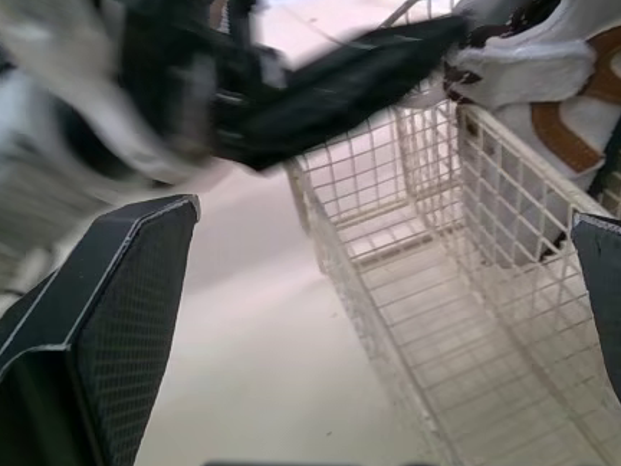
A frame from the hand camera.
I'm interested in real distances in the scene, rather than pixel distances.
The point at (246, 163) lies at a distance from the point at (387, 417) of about 0.14 meters.
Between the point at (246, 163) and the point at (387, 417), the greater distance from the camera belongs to the point at (387, 417).
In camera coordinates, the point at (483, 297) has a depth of 0.29 meters.
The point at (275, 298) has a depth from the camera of 0.33 meters.
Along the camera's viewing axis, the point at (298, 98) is 0.16 meters out.
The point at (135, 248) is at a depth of 0.08 meters.
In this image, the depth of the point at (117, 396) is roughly 0.07 meters.
